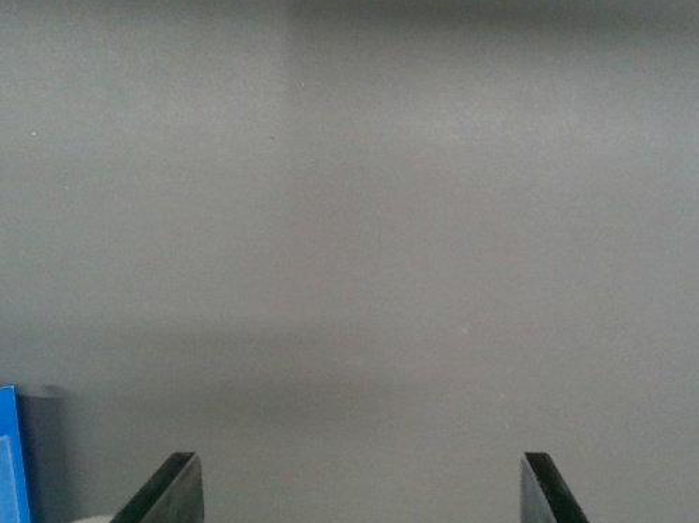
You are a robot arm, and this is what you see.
Query: What depth would a depth sensor at the camera report for the blue bin located at (2, 485), in mm?
Result: around 587 millimeters
Query: depth of pixel (184, 359)
Give it in mm.
Result: around 618 millimeters
Query: Depth to pixel (234, 266), please. Give it in mm.
Result: around 600 millimeters
Query: what is distance of pixel (90, 198) to the camera
Give it in mm.
Result: around 606 millimeters
Query: Give the depth of pixel (650, 339) relative to the camera. Give it in mm.
Result: around 567 millimeters
